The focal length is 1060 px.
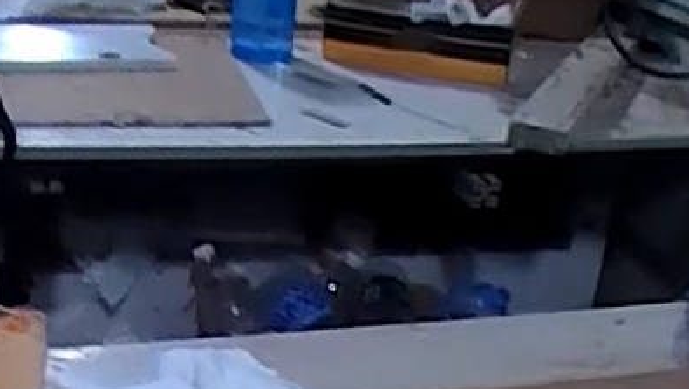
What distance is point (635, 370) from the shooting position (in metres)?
0.879

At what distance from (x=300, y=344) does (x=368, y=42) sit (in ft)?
3.152

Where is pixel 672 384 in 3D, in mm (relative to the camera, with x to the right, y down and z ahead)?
(260, 151, 851)

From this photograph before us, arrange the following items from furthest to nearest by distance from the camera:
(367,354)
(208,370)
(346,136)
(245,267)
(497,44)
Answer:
(245,267) > (497,44) > (346,136) > (367,354) > (208,370)

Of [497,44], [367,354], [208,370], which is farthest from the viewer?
[497,44]

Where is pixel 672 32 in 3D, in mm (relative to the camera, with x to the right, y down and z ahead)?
(602, -298, 1958)

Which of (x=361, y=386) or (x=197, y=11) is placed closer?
(x=361, y=386)

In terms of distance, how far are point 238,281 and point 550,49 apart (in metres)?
0.727

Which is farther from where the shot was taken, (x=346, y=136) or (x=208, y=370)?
(x=346, y=136)

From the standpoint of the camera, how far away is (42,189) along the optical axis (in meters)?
1.470

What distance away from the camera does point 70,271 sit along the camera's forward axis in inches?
72.15

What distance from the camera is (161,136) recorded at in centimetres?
141.0

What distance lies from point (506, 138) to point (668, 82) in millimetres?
371

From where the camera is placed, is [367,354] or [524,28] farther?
[524,28]

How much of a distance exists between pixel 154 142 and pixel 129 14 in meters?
0.659

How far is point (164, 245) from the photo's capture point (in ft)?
6.290

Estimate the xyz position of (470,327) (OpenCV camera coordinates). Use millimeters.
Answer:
(109, 115, 923)

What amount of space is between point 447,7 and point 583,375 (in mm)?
970

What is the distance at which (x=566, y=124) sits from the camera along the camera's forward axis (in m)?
1.545

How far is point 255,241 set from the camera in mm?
1878

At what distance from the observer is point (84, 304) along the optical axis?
183.9cm

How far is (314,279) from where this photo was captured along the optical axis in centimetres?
190.0

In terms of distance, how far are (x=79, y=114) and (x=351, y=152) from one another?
0.417m
